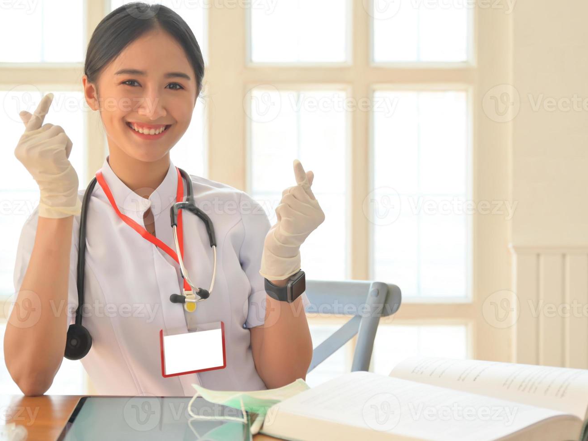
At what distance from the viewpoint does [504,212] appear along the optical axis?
8.64 ft

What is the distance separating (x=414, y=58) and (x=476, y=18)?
317 mm

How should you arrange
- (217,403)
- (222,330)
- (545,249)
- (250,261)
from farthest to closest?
(545,249), (250,261), (222,330), (217,403)

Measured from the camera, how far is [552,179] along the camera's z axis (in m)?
2.57

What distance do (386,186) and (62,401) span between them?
80.3 inches

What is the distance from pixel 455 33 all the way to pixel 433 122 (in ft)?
1.40

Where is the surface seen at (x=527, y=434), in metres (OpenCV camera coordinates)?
(0.27, 0.24, 0.67)

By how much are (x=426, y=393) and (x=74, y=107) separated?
8.03 ft

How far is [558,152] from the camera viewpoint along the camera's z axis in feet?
8.39

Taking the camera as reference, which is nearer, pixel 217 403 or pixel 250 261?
pixel 217 403

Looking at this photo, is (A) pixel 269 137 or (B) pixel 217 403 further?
(A) pixel 269 137

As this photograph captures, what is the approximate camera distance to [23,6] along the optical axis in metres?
2.80

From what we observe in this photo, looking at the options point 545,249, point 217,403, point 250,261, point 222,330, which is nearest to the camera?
point 217,403

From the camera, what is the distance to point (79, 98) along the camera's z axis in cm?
276

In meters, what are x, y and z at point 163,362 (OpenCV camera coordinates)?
(-0.23, 0.25, 1.07)

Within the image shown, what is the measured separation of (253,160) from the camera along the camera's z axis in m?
2.77

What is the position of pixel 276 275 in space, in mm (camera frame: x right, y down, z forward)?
(-34, 105, 1132)

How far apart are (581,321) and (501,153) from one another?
2.66 feet

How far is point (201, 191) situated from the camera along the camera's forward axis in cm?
140

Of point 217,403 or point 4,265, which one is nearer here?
point 217,403

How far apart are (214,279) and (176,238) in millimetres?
114

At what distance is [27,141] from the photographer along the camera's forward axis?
3.40 feet

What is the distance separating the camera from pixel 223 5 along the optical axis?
2660 mm
